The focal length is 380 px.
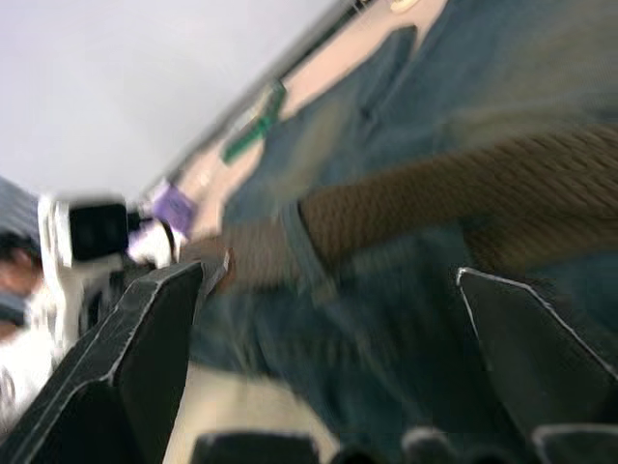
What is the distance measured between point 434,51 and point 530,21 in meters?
0.082

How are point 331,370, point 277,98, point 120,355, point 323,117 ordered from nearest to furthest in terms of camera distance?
point 120,355 → point 331,370 → point 323,117 → point 277,98

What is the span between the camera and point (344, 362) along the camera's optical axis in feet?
0.593

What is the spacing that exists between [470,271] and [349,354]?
9.7cm

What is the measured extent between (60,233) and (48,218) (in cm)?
1.1

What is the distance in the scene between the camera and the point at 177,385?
80 millimetres

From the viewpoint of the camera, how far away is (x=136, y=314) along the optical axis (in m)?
0.070

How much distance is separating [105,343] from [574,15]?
0.935ft

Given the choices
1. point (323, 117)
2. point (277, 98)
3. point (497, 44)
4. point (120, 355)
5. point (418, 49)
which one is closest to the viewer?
point (120, 355)

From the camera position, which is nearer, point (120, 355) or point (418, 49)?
point (120, 355)

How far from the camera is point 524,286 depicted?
0.076 meters

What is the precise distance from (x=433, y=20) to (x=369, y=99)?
0.109m

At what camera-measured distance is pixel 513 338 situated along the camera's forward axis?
3.13 inches

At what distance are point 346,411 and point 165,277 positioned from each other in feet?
0.412

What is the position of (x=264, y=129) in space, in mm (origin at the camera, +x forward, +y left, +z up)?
(624, 77, 166)

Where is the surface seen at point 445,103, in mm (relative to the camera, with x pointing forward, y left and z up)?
(263, -94, 88)

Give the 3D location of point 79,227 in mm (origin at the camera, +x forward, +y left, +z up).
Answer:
(222, 137, 2)

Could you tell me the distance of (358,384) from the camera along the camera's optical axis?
172 millimetres

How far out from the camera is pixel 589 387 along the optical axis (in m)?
0.061

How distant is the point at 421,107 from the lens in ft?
0.922

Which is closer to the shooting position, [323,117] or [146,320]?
[146,320]

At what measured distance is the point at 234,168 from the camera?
2.203 feet

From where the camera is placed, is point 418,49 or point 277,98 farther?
point 277,98
